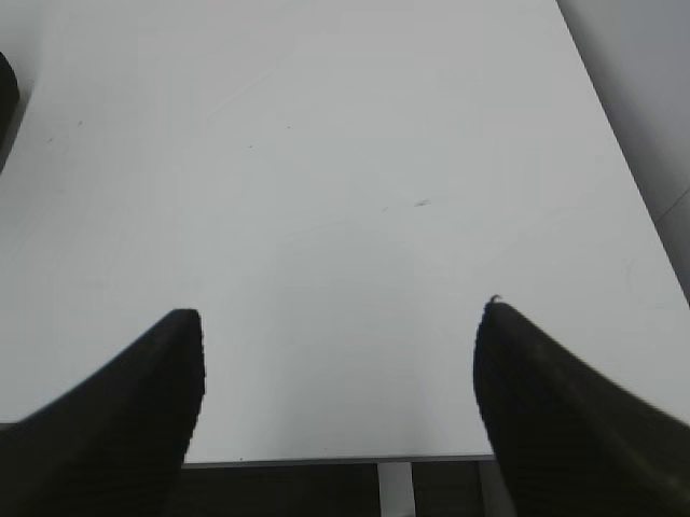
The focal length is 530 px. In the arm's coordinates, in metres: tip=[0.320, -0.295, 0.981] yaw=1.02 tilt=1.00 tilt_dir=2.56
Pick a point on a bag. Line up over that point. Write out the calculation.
Bag: at (5, 108)
Going straight down, the gripper lands at: (319, 491)
Error right in the picture ≈ -0.241 m
Error up in the picture ≈ 0.265 m
Picture right, in the arm's axes = (cos(yaw), sin(yaw)) = (cos(1.02), sin(1.02)) = (0.523, 0.852)
Picture up, in the arm's axes = (-sin(yaw), cos(yaw)) = (-0.852, 0.523)
Move = error right × picture right + error up × picture up = -0.241 × (0.523, 0.852) + 0.265 × (-0.852, 0.523) = (-0.352, -0.067) m
New position = tip + move = (0.320, -0.295) + (-0.352, -0.067) = (-0.032, -0.362) m
Length of the move = √((-0.352)² + (-0.067)²) = 0.358 m
Lined up before the move (within 0.02 m)? 0.358 ≥ 0.02, so no
